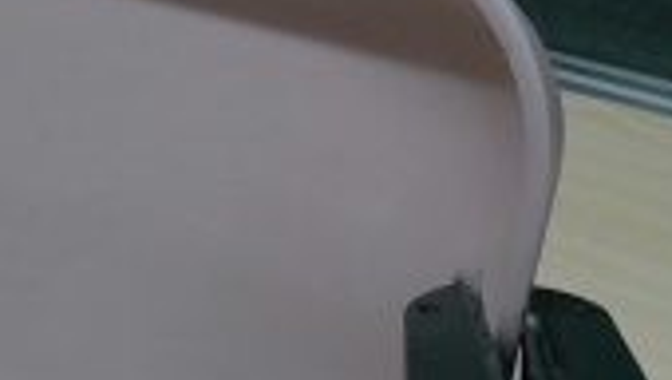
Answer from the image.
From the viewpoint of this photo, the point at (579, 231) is 38.8 centimeters away.
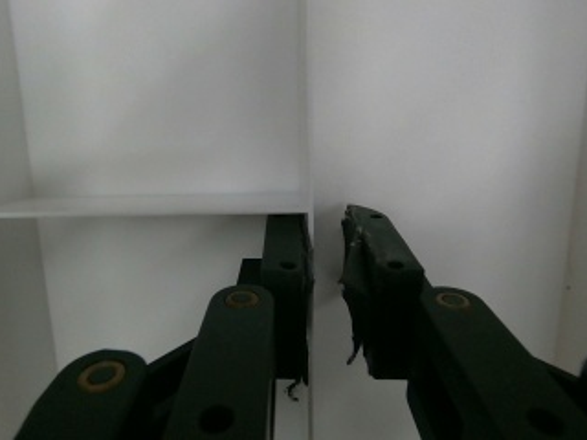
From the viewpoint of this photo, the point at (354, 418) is 16.0 centimeters away.
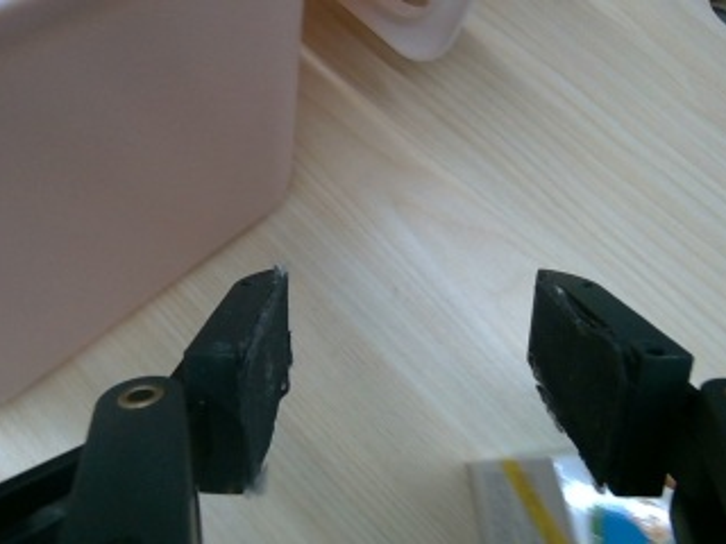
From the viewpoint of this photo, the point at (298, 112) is 22.6 centimeters away.
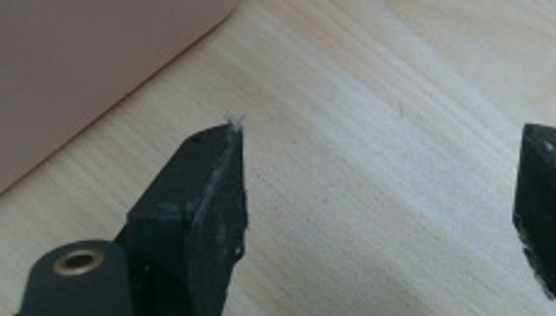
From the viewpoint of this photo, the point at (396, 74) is 15.6 centimeters away.
